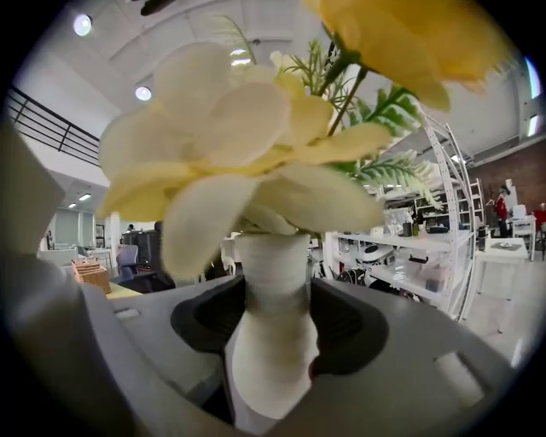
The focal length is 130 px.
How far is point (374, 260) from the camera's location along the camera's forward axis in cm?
126.4

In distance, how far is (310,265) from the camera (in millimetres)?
2870

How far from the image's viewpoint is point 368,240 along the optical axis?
1.288 m

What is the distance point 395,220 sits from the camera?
3.811ft

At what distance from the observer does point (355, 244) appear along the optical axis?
2291 millimetres

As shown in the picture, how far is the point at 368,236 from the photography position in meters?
1.367

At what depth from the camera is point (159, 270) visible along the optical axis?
985 mm

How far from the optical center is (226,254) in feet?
9.630

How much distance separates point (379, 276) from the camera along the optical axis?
43.26 inches
